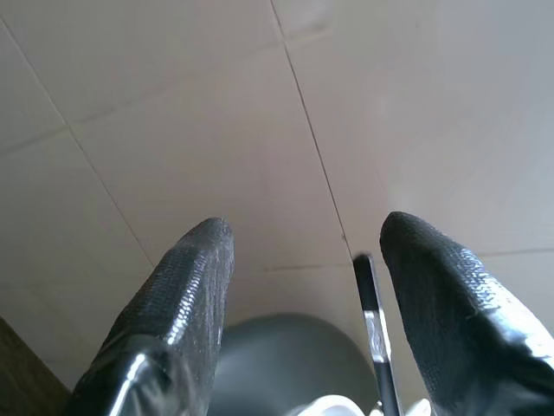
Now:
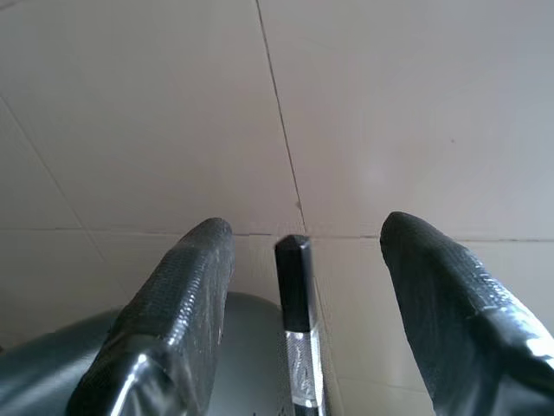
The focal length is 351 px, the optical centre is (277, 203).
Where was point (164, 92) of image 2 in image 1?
[225, 156]
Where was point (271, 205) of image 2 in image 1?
[320, 240]
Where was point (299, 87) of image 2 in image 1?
[335, 142]
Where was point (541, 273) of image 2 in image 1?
out of view
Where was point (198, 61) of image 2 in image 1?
[253, 130]
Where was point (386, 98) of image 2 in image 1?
[409, 143]
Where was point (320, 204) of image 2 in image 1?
[362, 234]
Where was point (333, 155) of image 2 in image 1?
[370, 192]
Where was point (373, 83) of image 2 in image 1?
[396, 132]
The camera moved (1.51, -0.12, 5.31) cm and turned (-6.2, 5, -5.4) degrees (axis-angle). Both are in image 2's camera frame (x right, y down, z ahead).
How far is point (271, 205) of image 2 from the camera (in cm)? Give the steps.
In image 1: (320, 240)
Lens distortion: small
Without the rotation = (320, 240) rotated by (6.2, -5, 5.4) degrees = (287, 204)
Shift in x = 287 − 271 = 16 px
Pixels from centre = 287 − 277 = 10 px
Depth = (focal length × move right − pixels from centre × move ahead) ÷ shift = (351 × 1.51 − 10 × 5.31) ÷ 16 = (530.01 − 53.1) ÷ 16 = 476.91 ÷ 16 = 29.8 cm
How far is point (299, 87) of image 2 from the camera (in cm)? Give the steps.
In image 1: (335, 142)
Lens distortion: small
Without the rotation = (335, 142) rotated by (6.2, -5, 5.4) degrees = (312, 107)
Shift in y = 107 − 87 = 20 px
Pixels from centre = 107 − 203 = -96 px
Depth = (focal length × move down − pixels from centre × move ahead) ÷ shift = (351 × (-0.12) − (-96) × 5.31) ÷ 20 = (-42.12 − (-509.76)) ÷ 20 = 467.64 ÷ 20 = 23.4 cm
